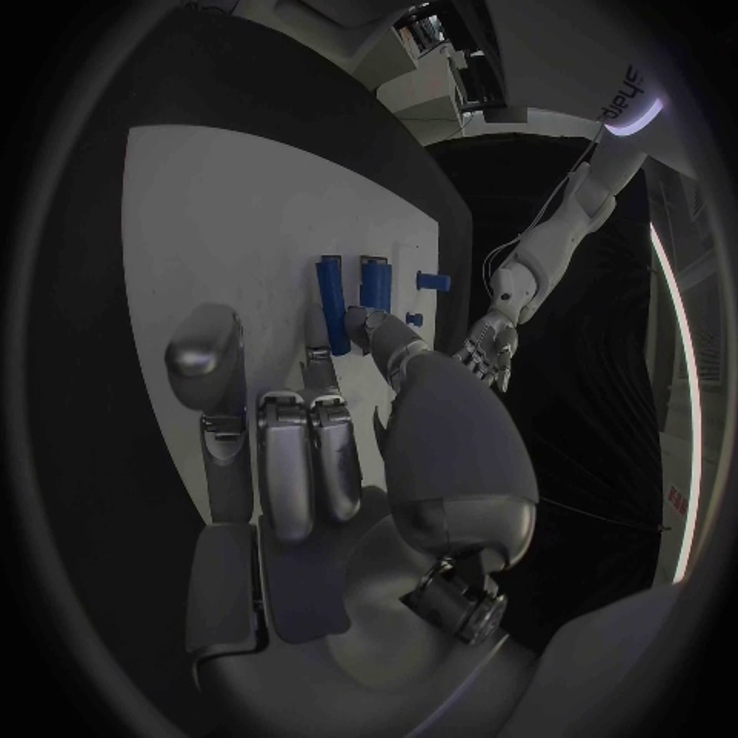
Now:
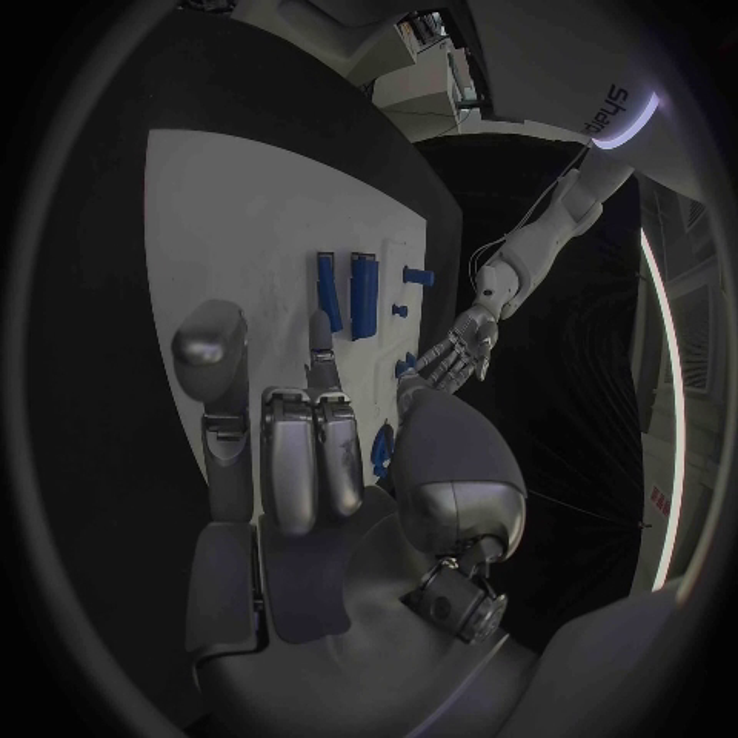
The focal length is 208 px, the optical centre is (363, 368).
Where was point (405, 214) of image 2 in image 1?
[416, 216]
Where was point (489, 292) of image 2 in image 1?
[507, 296]
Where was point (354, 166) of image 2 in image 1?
[360, 163]
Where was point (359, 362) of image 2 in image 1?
[370, 375]
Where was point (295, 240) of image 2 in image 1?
[297, 242]
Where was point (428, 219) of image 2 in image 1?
[439, 221]
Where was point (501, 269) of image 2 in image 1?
[518, 271]
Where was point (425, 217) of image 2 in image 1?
[436, 219]
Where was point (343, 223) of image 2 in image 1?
[350, 224]
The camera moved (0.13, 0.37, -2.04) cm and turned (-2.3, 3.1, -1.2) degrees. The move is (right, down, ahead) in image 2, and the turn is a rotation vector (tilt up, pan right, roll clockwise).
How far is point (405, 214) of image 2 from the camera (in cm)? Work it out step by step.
In image 1: (416, 216)
Lens distortion: too large to triangulate
Depth ≈ 26.5 cm
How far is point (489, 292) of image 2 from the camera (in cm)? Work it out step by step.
In image 1: (507, 296)
Lens distortion: too large to triangulate
Depth ≈ 34.3 cm
